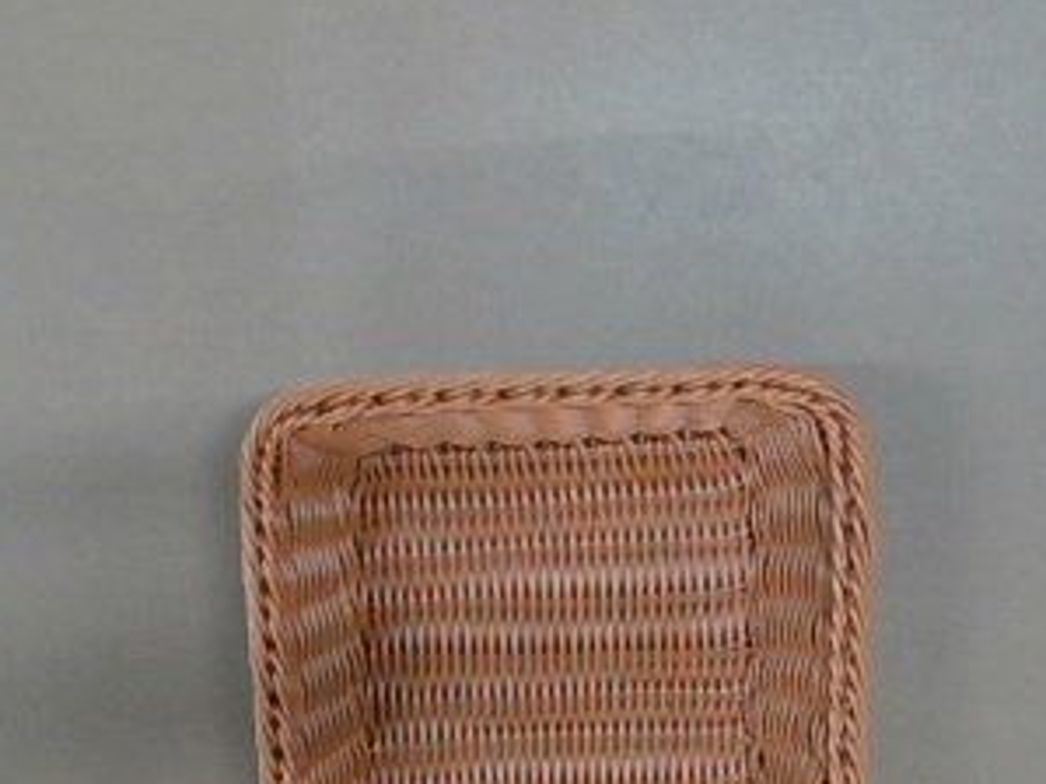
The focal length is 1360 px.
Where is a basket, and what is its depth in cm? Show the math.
Position in the image: (557, 607)
Endpoints: (262, 783), (860, 764)
Size in the image = √((860 − 262)² + (783 − 764)²) = 598 px
True size ≈ 24.0 cm
Distance = focal length × true size ÷ size in the image = 1360 × 24.0 ÷ 598 = 54.6 cm
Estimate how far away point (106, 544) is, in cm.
58.9
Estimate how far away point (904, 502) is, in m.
0.58
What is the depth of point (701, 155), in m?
0.56
